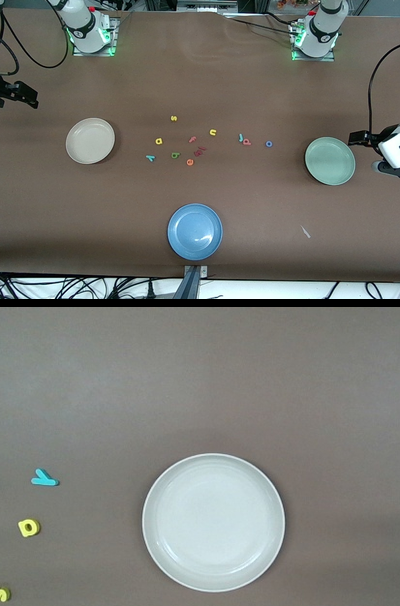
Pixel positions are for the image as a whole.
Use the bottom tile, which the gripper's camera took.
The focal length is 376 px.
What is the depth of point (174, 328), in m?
0.504
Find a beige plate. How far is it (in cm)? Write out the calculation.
Pixel: (213, 522)
Opposite edges: (142, 522), (285, 522)
Span in pixels = 285 - 142 = 143 px
Physical span ~ 19.9 cm
Depth = focal length * physical span / span in pixels = 376 * 19.9 / 143 = 52.3 cm
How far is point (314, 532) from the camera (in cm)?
54.9
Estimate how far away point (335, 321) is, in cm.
50.1
